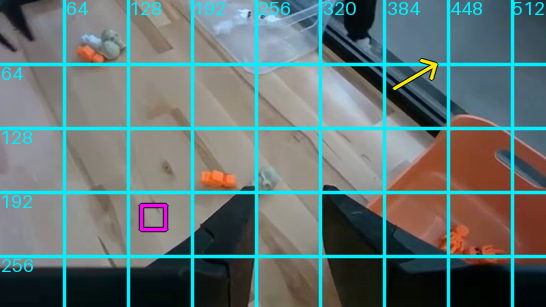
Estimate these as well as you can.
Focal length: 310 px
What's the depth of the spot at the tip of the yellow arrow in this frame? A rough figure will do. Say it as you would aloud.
one hundred seventy-eight centimetres
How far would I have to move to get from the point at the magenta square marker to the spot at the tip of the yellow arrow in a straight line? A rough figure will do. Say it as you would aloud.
one hundred ninety-one centimetres
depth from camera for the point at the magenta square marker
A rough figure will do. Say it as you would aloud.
twenty-nine centimetres
